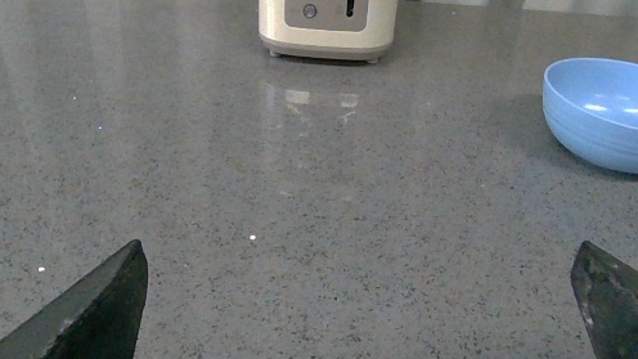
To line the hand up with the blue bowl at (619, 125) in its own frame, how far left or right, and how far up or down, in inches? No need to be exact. The gripper should go 8 in to the right and 4 in down.
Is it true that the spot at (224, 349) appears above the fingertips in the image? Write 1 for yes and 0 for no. 0.
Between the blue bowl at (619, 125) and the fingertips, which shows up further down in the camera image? In the camera image, the fingertips appear further down.
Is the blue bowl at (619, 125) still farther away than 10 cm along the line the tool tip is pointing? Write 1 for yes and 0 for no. 1
